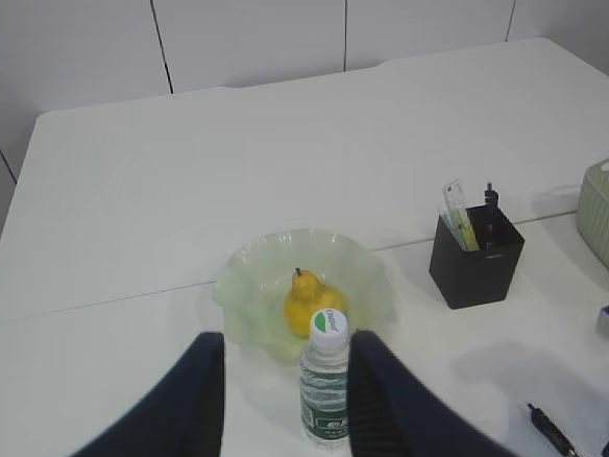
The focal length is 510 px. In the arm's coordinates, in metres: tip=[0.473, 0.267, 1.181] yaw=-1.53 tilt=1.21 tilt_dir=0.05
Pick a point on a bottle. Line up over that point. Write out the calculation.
Bottle: at (324, 357)
Going straight down, the gripper lands: below the picture
Offset right in the picture ~ 0.029 m
Offset up in the picture ~ 0.187 m
Picture right, in the arm's axes = (cos(yaw), sin(yaw)) = (cos(-1.53), sin(-1.53)) = (0.041, -0.999)
Picture up, in the arm's axes = (-sin(yaw), cos(yaw)) = (0.999, 0.041)
Move = offset right * picture right + offset up * picture up = 0.029 * (0.041, -0.999) + 0.187 * (0.999, 0.041) = (0.188, -0.021) m
Target = tip + move = (0.473, 0.267) + (0.188, -0.021) = (0.661, 0.246) m
Distance to move = sqrt(0.188**2 + (-0.021)**2) = 0.189 m
Lined up before the move (within 0.02 m)? 0.189 >= 0.02, so no
